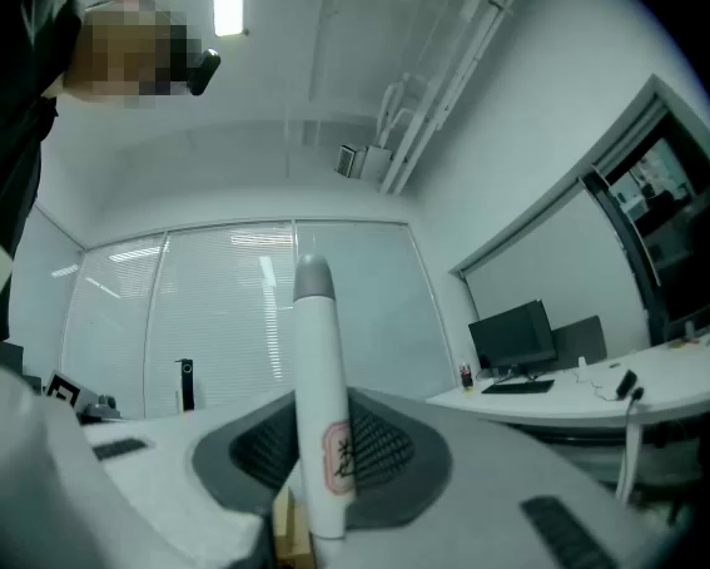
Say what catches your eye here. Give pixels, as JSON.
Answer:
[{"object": "white broom handle", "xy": [319, 392]}]

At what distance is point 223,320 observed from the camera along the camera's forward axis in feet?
3.476

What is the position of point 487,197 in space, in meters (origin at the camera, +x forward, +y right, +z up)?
(1.274, 1.030, 0.677)

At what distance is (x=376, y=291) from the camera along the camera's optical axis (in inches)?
58.05

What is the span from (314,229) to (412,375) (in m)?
1.389

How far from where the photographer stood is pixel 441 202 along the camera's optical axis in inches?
68.86

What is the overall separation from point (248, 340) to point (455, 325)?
161.4 centimetres

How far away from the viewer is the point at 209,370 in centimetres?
90.6

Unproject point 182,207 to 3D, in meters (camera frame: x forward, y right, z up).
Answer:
(1.285, -1.573, 0.760)

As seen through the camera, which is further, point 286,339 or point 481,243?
point 481,243

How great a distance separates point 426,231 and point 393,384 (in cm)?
150.9

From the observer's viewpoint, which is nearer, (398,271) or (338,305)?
(338,305)

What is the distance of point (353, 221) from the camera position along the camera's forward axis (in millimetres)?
1713

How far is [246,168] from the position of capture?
5.451ft

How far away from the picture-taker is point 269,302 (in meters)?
1.204

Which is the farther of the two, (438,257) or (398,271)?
(438,257)

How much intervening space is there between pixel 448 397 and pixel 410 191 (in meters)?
2.156

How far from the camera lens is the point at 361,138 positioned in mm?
2045
